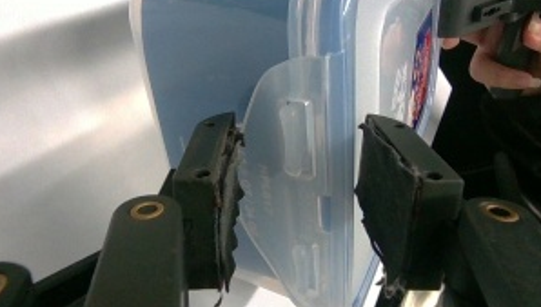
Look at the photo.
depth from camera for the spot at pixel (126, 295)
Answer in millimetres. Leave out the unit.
52
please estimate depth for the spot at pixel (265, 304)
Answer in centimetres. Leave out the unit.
23.0
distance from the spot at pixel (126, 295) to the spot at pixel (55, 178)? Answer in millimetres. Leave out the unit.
105
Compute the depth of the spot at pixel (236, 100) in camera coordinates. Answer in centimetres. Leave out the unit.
11.2
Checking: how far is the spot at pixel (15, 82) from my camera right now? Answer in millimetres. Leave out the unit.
142
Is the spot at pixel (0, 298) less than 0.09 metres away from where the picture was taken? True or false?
True
